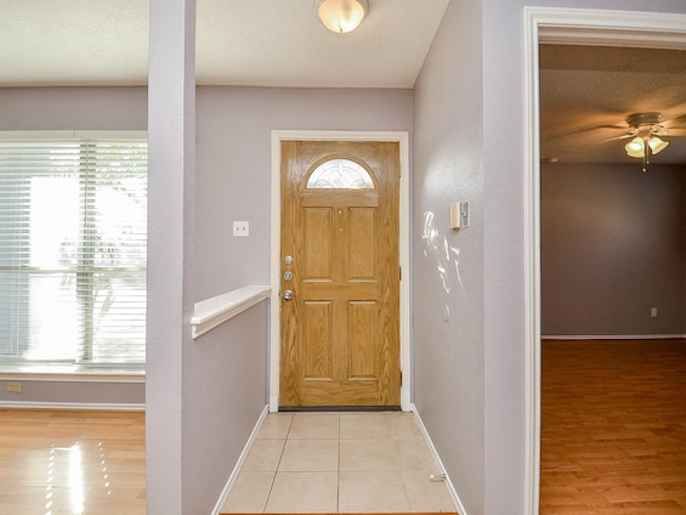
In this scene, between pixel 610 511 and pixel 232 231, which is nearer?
pixel 610 511

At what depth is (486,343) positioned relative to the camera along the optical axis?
57.5 inches

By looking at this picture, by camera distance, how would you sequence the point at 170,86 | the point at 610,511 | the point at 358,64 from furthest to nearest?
the point at 358,64
the point at 610,511
the point at 170,86

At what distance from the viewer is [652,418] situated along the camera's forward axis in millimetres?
2757

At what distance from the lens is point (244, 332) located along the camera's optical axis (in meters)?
2.27

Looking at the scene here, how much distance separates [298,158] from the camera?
2959 millimetres

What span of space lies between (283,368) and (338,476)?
1.07m

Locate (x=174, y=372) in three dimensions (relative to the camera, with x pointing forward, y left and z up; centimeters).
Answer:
(136, 60, -41)

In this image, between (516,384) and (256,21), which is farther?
(256,21)

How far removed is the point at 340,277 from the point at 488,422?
1.68m

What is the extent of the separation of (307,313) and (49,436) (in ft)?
6.11

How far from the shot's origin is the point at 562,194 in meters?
5.37

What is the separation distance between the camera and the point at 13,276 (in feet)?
9.79

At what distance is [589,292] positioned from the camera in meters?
5.35

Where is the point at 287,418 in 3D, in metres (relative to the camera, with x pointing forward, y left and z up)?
(2.80, 0.41, -1.18)

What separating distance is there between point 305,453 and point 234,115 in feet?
7.93

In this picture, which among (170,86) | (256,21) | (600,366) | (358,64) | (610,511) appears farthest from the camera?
(600,366)

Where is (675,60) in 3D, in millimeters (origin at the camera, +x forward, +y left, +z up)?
(2417, -2132, 1264)

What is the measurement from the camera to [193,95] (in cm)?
145

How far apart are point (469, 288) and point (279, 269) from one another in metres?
1.65

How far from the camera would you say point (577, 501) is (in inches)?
71.1

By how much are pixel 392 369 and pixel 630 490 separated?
1528mm

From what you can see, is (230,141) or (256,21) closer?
(256,21)
